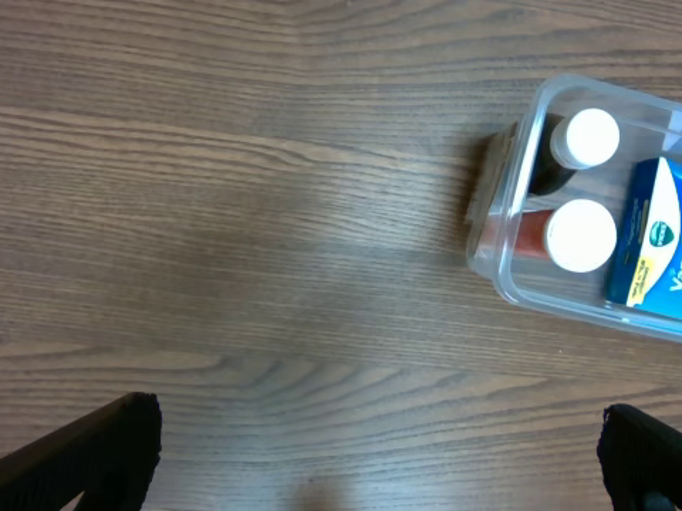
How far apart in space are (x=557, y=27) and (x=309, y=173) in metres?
0.221

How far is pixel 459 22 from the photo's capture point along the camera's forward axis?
0.336 meters

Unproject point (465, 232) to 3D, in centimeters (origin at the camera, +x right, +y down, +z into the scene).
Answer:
(9.5, -1.8, 34.6)

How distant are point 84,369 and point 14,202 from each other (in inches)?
4.92

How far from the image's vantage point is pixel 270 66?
333 mm

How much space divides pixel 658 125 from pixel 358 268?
0.216 metres

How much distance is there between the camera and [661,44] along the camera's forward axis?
0.343 meters

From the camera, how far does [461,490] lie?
35.9 cm

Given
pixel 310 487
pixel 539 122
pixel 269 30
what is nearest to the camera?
pixel 539 122

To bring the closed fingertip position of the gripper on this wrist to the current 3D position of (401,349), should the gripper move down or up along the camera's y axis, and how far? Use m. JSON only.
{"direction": "down", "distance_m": 0.038}

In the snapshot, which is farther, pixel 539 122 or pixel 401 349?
pixel 401 349

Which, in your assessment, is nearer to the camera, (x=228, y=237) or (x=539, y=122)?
(x=539, y=122)

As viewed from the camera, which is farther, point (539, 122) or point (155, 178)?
point (155, 178)

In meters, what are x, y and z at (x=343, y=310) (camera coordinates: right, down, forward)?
(0.002, 0.041, 0.346)

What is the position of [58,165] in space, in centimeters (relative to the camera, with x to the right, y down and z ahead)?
(-19.3, -6.2, 33.2)

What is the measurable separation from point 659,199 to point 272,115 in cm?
28.8

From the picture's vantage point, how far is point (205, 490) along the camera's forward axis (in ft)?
1.150

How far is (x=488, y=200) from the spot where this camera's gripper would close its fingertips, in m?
0.236

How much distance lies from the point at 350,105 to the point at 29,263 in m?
0.250

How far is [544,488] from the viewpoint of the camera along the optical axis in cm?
36.2

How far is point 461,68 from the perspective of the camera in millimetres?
339

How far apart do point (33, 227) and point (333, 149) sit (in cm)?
21.4

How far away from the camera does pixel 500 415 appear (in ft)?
1.170

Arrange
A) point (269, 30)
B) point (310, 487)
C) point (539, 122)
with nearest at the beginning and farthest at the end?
point (539, 122), point (269, 30), point (310, 487)

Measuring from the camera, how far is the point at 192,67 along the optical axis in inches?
13.05

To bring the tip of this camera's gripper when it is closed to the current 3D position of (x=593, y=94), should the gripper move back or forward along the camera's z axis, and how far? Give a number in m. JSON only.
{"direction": "forward", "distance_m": 0.152}

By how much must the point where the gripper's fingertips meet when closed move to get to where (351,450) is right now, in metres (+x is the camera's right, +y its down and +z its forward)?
(0.002, 0.116, 0.258)
